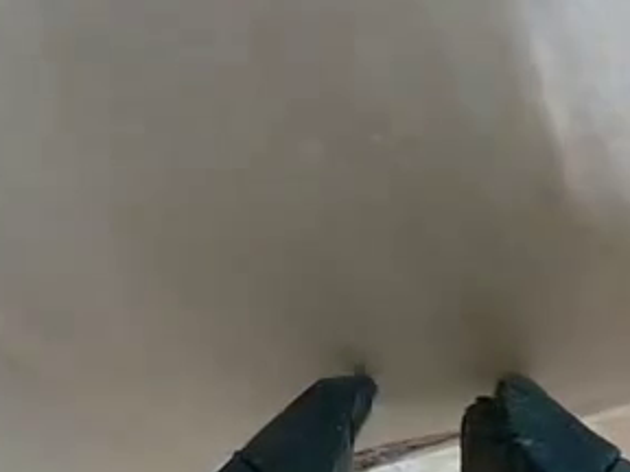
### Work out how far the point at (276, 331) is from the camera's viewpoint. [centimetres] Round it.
10

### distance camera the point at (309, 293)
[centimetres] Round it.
10

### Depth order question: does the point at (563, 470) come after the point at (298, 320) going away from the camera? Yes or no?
No.

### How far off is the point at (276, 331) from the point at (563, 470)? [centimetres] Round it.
4

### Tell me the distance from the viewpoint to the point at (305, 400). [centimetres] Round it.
9

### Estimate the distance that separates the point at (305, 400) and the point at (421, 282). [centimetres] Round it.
2

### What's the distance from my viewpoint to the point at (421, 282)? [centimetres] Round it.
10

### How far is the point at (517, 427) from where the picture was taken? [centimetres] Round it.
8

